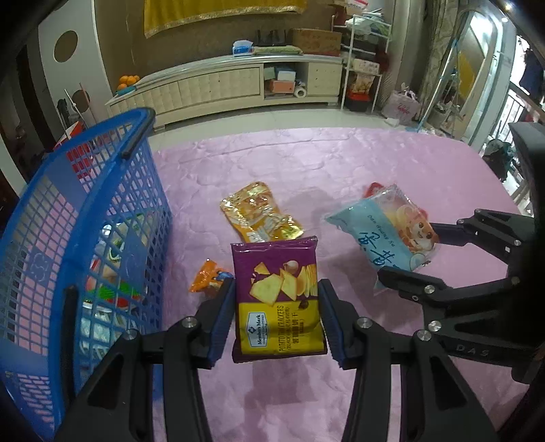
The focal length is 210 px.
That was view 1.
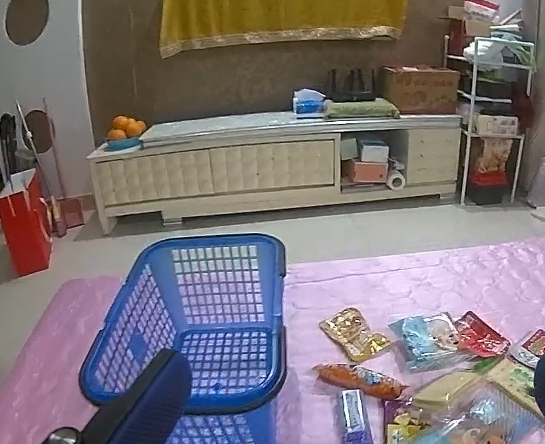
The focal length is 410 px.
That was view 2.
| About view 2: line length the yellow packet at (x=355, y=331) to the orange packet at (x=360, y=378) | 4 inches |
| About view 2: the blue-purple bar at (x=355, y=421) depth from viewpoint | 14 inches |
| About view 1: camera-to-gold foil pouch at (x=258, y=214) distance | 9 inches |
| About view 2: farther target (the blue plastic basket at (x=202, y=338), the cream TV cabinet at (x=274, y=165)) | the cream TV cabinet |
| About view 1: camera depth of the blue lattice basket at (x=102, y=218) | 3 inches |
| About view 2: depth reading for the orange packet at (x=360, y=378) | 16 inches |
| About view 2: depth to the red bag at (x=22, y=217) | 59 inches |
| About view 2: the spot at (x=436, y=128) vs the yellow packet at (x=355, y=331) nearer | the yellow packet at (x=355, y=331) |
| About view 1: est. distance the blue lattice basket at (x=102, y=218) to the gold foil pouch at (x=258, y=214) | 6 inches |
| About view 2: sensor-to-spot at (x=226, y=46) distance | 75 inches |
